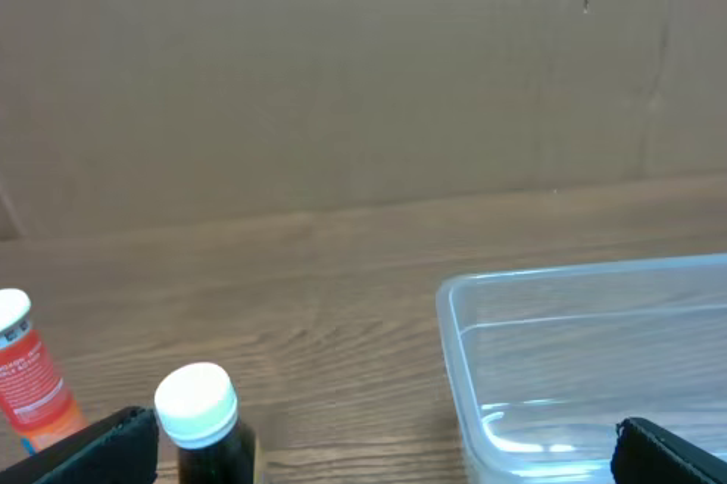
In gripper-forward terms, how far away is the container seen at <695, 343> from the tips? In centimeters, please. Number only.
17.5
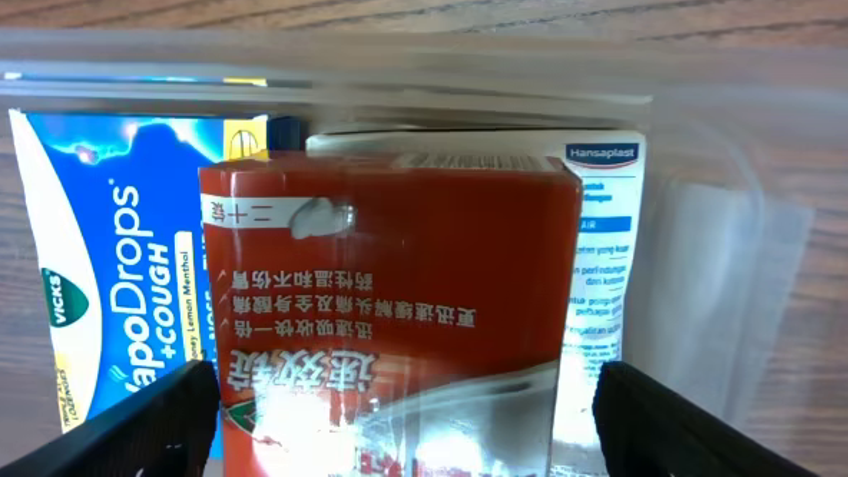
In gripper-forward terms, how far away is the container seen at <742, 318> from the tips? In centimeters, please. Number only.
5.3
